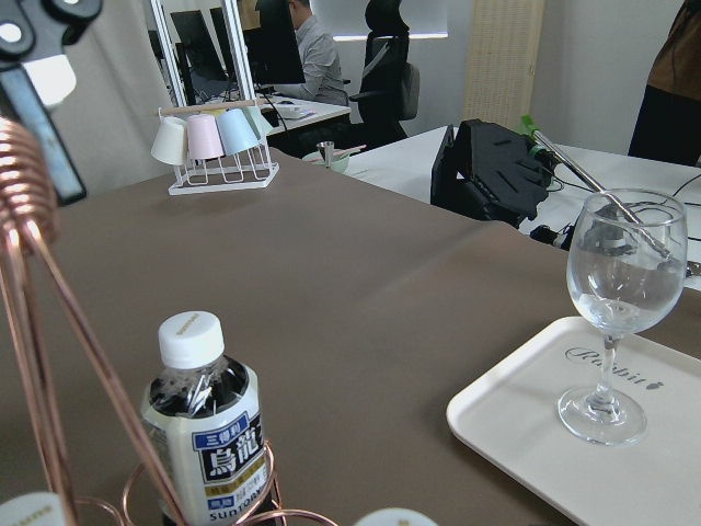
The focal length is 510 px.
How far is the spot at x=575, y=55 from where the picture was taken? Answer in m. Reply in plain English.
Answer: The depth is 2.484 m.
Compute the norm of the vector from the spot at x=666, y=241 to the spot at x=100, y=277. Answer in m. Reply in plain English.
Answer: About 0.770 m.
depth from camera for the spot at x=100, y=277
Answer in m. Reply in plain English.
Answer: I'd say 0.804 m.
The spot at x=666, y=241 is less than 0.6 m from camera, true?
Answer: yes
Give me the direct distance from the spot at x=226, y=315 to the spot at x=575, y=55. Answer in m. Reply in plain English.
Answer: That's roughly 2.467 m.
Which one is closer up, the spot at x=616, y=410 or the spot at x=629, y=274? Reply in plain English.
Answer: That would be the spot at x=629, y=274.
